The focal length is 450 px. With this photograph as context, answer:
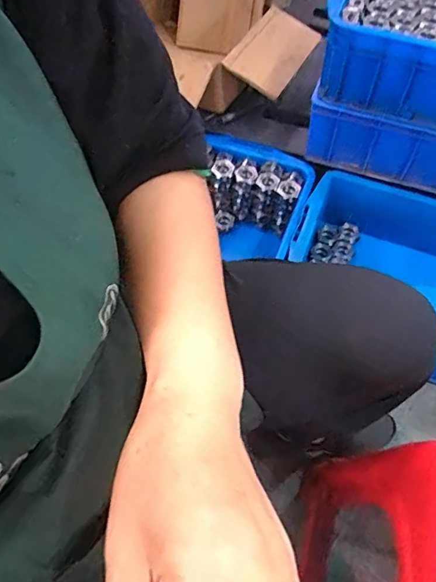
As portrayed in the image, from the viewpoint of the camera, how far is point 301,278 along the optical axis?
0.429 metres

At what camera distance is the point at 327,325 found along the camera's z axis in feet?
1.404

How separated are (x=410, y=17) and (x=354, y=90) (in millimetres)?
159

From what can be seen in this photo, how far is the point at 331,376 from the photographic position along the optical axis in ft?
1.464

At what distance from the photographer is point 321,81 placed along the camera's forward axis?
77.7 centimetres

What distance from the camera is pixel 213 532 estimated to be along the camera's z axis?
0.158 metres

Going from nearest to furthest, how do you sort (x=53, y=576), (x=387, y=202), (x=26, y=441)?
1. (x=26, y=441)
2. (x=53, y=576)
3. (x=387, y=202)

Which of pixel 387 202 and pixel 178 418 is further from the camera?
pixel 387 202

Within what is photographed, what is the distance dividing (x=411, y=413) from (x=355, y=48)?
634 millimetres

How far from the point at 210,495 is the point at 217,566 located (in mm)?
22

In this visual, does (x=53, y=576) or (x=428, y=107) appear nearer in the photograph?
(x=53, y=576)

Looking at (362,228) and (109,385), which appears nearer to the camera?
(109,385)

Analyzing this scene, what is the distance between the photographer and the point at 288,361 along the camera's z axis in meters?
0.464

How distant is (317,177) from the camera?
0.921 metres

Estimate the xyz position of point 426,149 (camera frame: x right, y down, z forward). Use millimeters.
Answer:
(386, -262, 796)

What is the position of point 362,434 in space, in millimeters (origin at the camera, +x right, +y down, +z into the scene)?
(253, 244, 788)

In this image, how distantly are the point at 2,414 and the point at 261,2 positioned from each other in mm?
1120

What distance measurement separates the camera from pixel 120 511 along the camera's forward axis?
18.7 centimetres

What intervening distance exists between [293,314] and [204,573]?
30.8 cm

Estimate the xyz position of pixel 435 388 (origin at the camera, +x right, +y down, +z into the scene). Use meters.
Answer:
(0.408, 0.180, 0.836)

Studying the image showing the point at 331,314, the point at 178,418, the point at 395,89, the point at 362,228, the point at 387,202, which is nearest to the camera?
the point at 178,418

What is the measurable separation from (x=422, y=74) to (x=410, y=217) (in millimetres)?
296

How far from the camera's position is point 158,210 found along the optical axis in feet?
0.917
